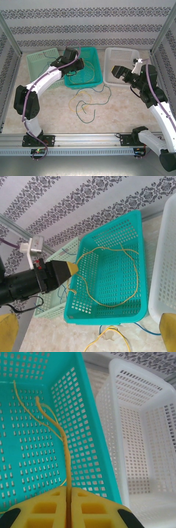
Question: Estimate the left/right move needed to align the gripper with the teal basket near (80, 421).
Answer: right: 0.8 inches

Question: How far from the camera would you say the teal basket near (80, 421) is?
Answer: 10.4 inches

